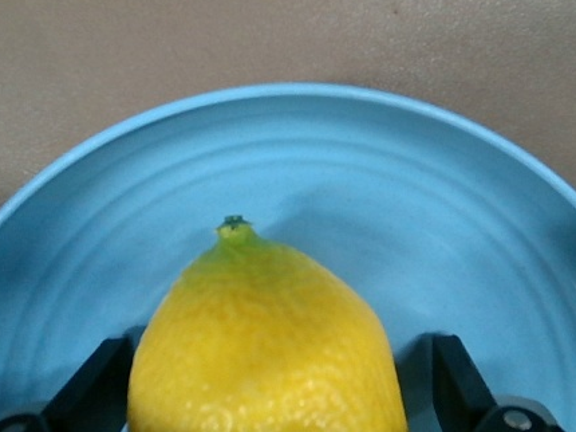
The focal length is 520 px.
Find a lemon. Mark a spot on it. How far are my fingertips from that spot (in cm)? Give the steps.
Where the fingertips would meet: at (283, 344), depth ≈ 16.4 cm
Lemon: at (268, 369), depth ≈ 9.8 cm
Ahead = object depth − fingertip depth = 9.8 − 16.4 = -6.6 cm
Right of the fingertips ≈ 0.1 cm
Down from the fingertips ≈ -1.9 cm
Distance = √(ahead² + right² + down²) = √((-6.6)² + 0.1² + (-1.9)²) = 6.9 cm
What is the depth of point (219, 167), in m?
0.13
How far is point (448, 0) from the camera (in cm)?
14.4
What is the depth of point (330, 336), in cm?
10.5
